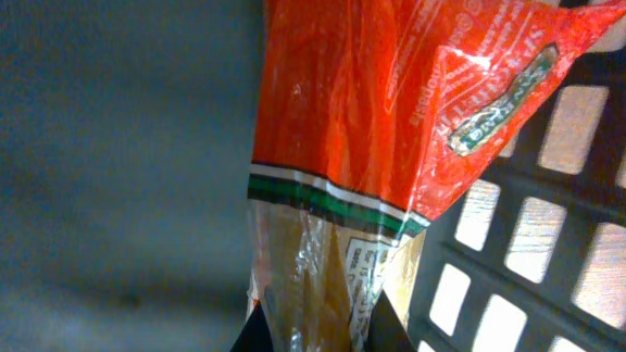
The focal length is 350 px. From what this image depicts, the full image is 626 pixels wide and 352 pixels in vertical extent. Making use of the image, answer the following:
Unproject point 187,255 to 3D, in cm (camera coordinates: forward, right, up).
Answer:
(13.3, -4.6, -3.0)

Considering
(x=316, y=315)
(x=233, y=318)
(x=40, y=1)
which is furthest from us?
(x=233, y=318)

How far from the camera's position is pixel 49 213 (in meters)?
0.12

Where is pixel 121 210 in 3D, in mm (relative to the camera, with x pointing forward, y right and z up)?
(122, -65, -12)

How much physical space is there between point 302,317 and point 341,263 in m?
0.01

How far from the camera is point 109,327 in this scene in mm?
131

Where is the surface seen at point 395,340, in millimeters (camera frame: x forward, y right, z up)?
(66, 16, -31)

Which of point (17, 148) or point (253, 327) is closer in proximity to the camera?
point (253, 327)

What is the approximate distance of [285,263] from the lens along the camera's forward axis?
2.75 inches

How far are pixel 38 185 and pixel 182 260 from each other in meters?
0.05

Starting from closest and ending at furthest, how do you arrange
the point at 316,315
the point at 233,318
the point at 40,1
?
the point at 316,315 < the point at 40,1 < the point at 233,318

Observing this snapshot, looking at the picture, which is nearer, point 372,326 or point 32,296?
point 372,326

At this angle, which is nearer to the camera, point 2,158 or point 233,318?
point 2,158

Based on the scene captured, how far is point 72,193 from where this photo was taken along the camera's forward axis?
0.12 metres

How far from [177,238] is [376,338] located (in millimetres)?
88

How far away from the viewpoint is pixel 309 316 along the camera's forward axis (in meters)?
0.07

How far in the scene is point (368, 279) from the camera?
0.226ft

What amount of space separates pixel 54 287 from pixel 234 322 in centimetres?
6.4

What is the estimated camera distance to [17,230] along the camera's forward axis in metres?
0.12

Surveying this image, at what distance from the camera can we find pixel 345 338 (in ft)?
0.22

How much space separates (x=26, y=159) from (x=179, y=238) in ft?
0.17

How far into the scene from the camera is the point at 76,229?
12.0cm
